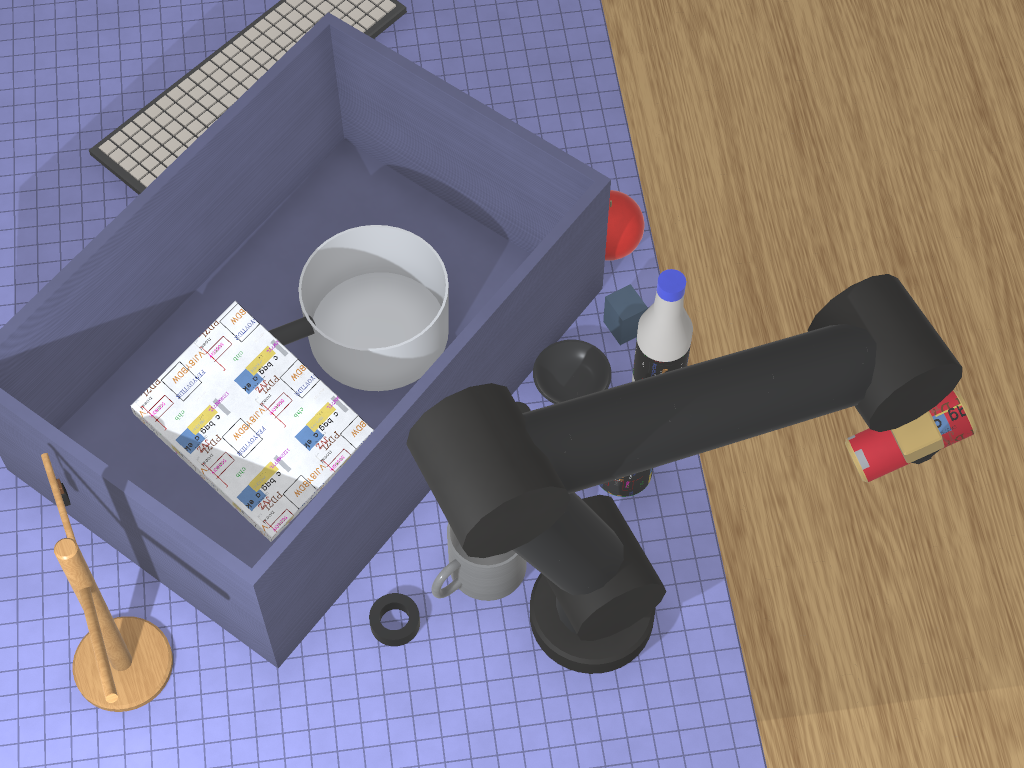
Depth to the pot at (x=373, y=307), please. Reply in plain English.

The pot at (x=373, y=307) lies at roughly 2.2 m from the camera.

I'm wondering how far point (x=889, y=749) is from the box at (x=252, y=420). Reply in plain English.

The distance from the box at (x=252, y=420) to point (x=889, y=749) is 1.3 m.

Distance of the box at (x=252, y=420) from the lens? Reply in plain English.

The distance from the camera to the box at (x=252, y=420) is 1.9 m.

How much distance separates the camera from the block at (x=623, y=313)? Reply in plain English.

Relative to the camera, the block at (x=623, y=313) sits at a depth of 2.1 m.

